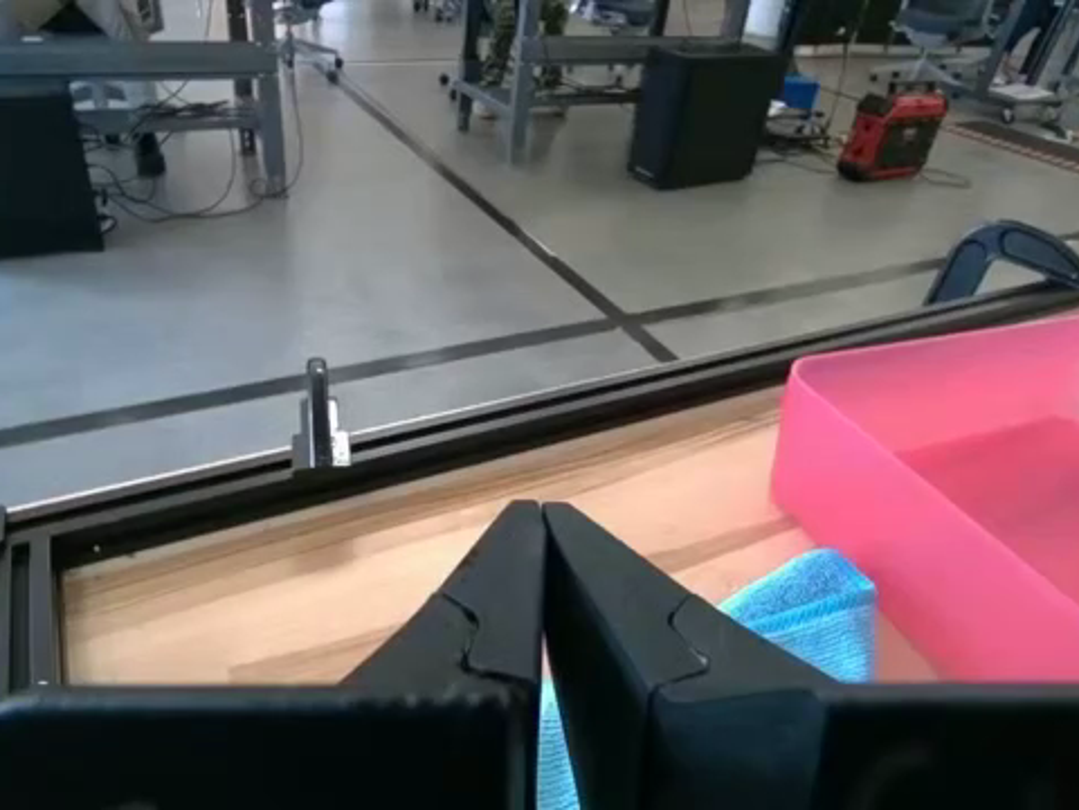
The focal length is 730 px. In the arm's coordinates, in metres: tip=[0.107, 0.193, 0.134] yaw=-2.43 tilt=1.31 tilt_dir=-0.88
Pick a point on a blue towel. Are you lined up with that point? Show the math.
Blue towel: pixel (805, 606)
Going straight down, the gripper lands: below the image
Error right in the image ≈ 0.121 m
Error up in the image ≈ 0.105 m
Image right, in the arm's axes = (cos(yaw), sin(yaw)) = (cos(-2.43), sin(-2.43)) = (-0.757, -0.653)
Image up, in the arm's axes = (-sin(yaw), cos(yaw)) = (0.653, -0.757)
Move = error right × image right + error up × image up = 0.121 × (-0.757, -0.653) + 0.105 × (0.653, -0.757) = (-0.023, -0.158) m
Target = tip + move = (0.107, 0.193) + (-0.023, -0.158) = (0.084, 0.035) m
Distance to move = √((-0.023)² + (-0.158)²) = 0.160 m
Lined up (within 0.02 m)? 0.160 ≥ 0.02, so no
